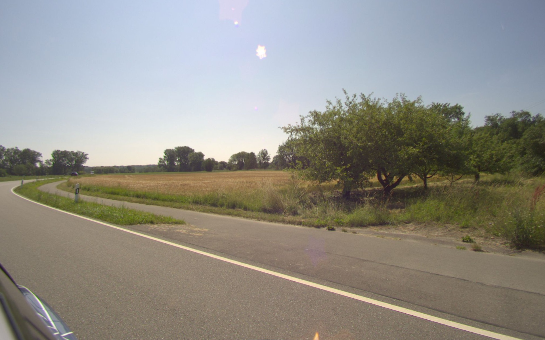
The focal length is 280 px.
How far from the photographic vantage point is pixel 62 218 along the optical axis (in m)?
9.88

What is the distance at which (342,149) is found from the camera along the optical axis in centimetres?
1458

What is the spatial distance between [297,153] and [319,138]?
12.6 feet

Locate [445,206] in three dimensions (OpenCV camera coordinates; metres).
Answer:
(5.93, 1.23, 9.49)

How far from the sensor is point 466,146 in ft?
48.9

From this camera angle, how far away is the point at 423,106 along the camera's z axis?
13974mm

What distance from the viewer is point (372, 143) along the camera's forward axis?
12.5 metres

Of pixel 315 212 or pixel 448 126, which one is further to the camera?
pixel 448 126

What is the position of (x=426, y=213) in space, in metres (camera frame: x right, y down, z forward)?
(5.33, 1.45, 9.54)

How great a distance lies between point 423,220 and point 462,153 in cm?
692

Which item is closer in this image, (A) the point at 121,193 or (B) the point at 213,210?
(B) the point at 213,210

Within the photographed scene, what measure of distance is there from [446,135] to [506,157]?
10624mm

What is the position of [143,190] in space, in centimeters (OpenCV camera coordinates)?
(-967, 165, 2197)

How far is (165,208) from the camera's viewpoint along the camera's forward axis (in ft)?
46.4

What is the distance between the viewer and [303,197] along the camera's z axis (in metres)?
12.0

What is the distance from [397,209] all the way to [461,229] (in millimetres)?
3335

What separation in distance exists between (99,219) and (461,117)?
21191 millimetres

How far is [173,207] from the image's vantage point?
13895mm

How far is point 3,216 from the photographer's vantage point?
10.6 metres

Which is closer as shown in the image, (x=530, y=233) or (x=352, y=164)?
(x=530, y=233)

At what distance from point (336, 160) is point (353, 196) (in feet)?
13.7

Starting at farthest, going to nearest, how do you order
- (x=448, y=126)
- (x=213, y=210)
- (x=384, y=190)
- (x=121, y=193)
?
(x=121, y=193) > (x=384, y=190) > (x=448, y=126) > (x=213, y=210)

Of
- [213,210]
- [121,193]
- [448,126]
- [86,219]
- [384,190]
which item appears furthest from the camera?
[121,193]
